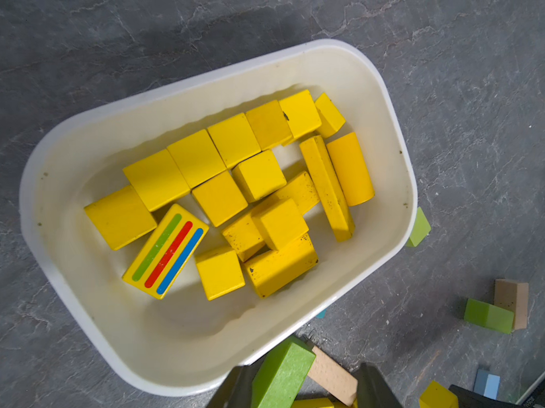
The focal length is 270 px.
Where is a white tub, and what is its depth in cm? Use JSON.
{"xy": [172, 343], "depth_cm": 19.5}
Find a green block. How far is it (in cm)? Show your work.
Position in the image: (281, 375)
Edge pixels: (260, 368), (300, 389)
Apparent size = √((300 − 260)² + (389 − 368)²) = 45 px
True size ≈ 3.8 cm
Depth = focal length × true size / apparent size = 270 × 3.8 / 45 = 22.8 cm
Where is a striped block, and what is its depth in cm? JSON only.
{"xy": [156, 267], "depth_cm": 17.9}
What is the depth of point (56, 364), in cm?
18.5
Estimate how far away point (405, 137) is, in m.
0.306
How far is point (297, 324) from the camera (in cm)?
18.6
